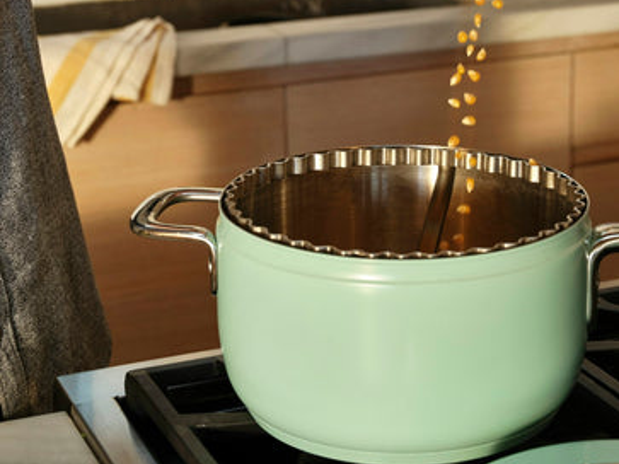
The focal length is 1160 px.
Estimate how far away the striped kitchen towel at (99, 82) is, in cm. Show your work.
Endpoints: (47, 93), (175, 70)
Physical size ~ 19.7 cm
Apparent size = sqrt((175 - 47)**2 + (93 - 70)**2) = 130 px
Distance = focal length * physical size / apparent size = 1160 * 19.7 / 130 = 175.8 cm
